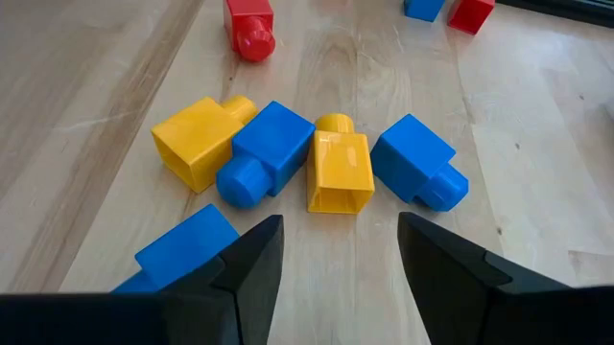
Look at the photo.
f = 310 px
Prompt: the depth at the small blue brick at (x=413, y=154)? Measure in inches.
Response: 7.0

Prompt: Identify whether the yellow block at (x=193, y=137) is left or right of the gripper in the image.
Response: left

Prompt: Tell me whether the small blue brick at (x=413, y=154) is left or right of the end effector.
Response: right

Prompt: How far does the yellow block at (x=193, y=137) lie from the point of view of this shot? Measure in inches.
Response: 6.3

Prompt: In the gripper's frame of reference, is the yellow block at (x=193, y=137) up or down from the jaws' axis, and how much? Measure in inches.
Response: 0.7 up

